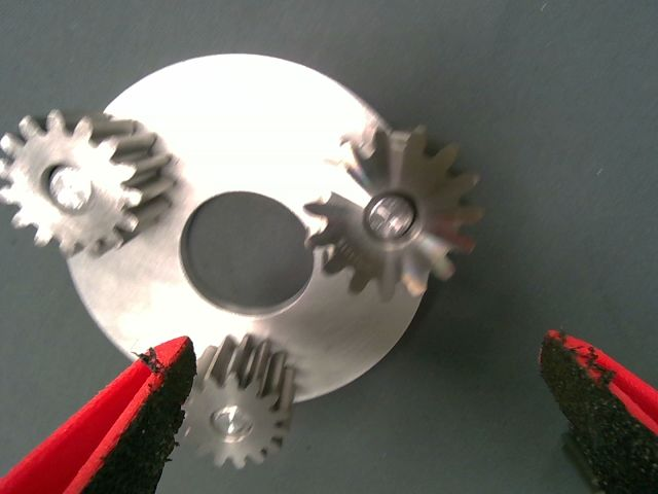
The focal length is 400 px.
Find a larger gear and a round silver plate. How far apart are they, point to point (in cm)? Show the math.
Larger gear: at (396, 239), depth ~ 11.3 cm
Round silver plate: at (261, 126), depth ~ 13.1 cm
Gap across the image ~ 5.6 cm
Depth gap = 13.1 - 11.3 = 1.8 cm
Distance = sqrt(gap across the image**2 + depth gap**2) = sqrt(5.6**2 + 1.8**2) = 5.9 cm
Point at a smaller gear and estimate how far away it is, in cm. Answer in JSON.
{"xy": [239, 407], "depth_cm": 14.1}
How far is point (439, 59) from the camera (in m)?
0.130
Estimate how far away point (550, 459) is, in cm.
19.0
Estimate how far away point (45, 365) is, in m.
0.173
